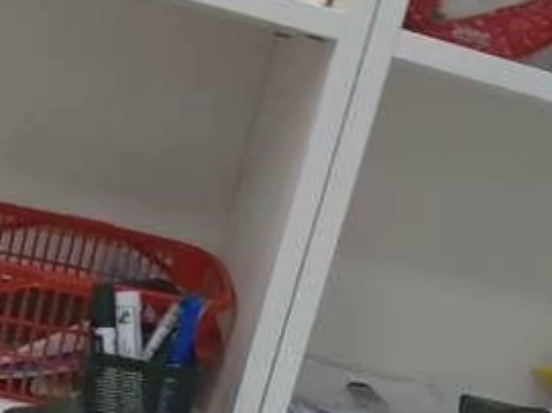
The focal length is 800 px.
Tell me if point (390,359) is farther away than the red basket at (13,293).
Yes.

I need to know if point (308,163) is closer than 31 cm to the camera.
No.

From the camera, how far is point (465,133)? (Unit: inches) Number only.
31.7

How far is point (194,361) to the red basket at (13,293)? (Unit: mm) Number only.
149

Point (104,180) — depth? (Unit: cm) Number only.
75.2

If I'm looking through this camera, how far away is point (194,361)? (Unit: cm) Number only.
54.0

